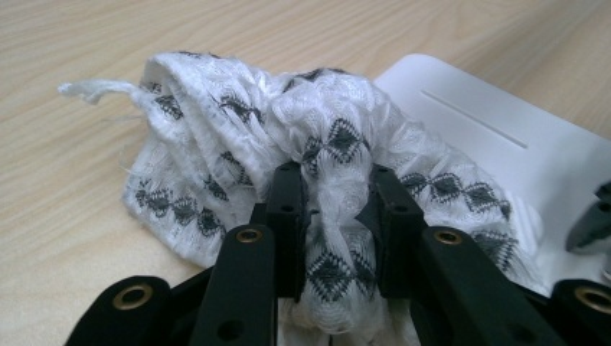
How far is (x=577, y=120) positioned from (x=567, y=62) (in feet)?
0.209

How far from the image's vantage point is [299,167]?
91 millimetres

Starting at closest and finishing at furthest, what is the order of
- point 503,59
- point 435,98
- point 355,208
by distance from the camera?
point 355,208 → point 435,98 → point 503,59

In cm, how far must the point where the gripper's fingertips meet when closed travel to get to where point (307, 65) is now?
11.0

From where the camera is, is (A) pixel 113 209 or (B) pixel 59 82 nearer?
(A) pixel 113 209

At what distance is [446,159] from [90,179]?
0.464ft

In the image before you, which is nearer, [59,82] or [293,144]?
[293,144]

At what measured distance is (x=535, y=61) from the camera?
0.712 ft

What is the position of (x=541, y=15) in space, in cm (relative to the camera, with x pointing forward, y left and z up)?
(25.9, -19.6, 13.2)

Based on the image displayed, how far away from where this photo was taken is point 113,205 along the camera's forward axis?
0.128 m

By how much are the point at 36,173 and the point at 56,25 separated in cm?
12.4

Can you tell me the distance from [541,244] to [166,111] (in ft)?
0.462

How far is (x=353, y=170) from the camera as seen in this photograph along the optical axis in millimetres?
82

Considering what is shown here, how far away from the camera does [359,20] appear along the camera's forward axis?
23.1 cm

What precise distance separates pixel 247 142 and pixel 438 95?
116 millimetres

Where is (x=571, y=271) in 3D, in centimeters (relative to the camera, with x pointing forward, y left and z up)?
(11.7, -10.0, -3.7)

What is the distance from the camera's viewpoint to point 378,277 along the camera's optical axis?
0.256ft

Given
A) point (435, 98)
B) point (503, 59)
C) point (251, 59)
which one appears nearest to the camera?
point (435, 98)

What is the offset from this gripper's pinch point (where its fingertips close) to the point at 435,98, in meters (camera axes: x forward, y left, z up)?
(0.047, -0.058, 0.046)

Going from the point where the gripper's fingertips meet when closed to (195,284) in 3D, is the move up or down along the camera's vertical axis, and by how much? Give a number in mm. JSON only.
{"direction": "down", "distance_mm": 17}

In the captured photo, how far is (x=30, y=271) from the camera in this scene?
11.1 centimetres

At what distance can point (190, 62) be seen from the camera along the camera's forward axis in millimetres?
98

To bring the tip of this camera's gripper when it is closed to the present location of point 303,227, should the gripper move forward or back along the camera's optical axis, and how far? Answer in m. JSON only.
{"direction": "back", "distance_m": 0.032}

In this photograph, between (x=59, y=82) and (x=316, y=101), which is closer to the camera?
(x=316, y=101)

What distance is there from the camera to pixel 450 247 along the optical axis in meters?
0.065

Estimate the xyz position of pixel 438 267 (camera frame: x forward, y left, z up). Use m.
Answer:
(0.060, -0.026, -0.018)

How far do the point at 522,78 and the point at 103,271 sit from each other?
0.254 metres
